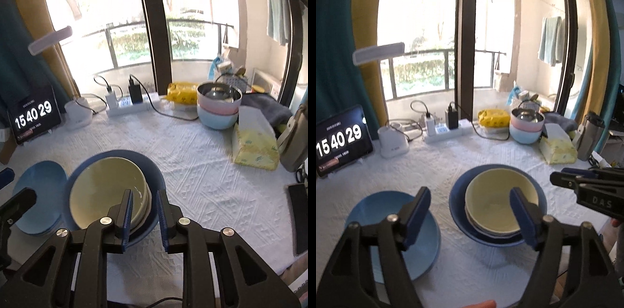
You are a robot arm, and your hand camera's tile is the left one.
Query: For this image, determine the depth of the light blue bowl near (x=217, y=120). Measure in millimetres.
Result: Close to 322 mm.
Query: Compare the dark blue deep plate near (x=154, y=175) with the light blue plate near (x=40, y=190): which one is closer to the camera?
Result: I'd say the dark blue deep plate.
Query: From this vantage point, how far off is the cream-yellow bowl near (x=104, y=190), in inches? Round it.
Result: 8 in, roughly.
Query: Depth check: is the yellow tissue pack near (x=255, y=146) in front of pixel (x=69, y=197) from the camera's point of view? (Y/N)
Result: N.
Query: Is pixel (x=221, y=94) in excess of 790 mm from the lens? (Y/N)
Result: N.
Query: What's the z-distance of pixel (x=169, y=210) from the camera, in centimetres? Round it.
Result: 9 cm or so.
